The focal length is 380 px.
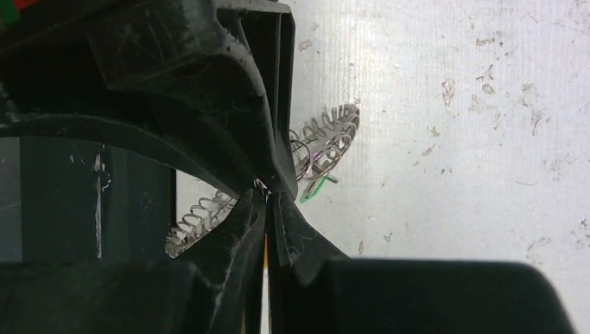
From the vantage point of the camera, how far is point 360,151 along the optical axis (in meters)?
0.32

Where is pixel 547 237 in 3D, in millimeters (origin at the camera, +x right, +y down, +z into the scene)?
(209, 58, 324)

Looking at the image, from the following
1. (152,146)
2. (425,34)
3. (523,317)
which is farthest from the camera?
(425,34)

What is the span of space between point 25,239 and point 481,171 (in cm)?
39.4

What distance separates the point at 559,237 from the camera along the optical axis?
0.32 meters

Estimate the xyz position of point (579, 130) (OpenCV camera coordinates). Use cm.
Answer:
(23.2, -3.0, 31.7)

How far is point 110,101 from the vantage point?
0.285ft

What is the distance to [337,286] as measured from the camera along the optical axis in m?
0.04

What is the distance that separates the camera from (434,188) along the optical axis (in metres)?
0.32

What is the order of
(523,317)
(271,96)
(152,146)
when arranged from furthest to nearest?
(271,96), (152,146), (523,317)

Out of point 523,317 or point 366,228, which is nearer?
point 523,317

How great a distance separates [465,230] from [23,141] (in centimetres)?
38.3

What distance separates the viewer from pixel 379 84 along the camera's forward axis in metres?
0.31

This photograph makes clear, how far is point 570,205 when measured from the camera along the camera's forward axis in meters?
0.32

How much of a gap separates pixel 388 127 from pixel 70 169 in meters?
0.27

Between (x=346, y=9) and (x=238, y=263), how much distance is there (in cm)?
27.7

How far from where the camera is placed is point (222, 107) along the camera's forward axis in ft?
0.32

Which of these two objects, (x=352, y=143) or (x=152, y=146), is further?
(x=352, y=143)

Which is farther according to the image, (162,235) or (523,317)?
(162,235)

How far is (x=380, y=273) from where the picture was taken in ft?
0.11

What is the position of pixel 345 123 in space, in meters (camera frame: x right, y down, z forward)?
(0.041, -0.036, 0.310)

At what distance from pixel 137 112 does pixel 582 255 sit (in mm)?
372

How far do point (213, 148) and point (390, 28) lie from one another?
237 millimetres
